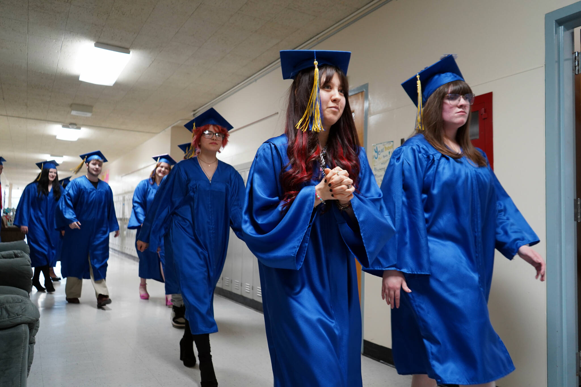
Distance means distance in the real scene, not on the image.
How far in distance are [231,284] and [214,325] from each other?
3.13 m

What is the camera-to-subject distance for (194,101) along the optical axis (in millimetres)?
6762

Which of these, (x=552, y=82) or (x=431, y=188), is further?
(x=552, y=82)

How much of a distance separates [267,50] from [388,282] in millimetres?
3635

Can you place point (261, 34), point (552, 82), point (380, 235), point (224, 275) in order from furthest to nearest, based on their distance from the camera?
1. point (224, 275)
2. point (261, 34)
3. point (552, 82)
4. point (380, 235)

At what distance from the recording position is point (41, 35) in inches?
175

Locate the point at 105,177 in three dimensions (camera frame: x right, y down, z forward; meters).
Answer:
(-6.66, -0.58, 15.41)

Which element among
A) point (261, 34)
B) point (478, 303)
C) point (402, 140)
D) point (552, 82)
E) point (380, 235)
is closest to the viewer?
point (380, 235)

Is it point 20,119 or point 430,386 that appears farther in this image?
point 20,119

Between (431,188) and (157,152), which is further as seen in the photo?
(157,152)

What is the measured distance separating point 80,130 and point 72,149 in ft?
9.93

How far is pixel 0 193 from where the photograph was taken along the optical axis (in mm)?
4598

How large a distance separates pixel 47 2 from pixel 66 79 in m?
2.30

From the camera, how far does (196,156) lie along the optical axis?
299 cm

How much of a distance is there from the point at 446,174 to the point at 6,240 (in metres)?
8.85

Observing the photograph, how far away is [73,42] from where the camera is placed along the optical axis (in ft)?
15.1

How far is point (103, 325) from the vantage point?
398 centimetres

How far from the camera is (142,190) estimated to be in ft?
18.2

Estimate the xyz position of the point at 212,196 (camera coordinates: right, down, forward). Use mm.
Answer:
(-517, 23, 2836)

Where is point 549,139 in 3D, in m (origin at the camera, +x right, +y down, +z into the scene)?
(1.37, -0.28, 2.25)

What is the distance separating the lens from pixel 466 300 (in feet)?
5.49

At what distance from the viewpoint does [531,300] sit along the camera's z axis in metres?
2.31

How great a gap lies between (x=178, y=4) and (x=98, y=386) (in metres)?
3.05
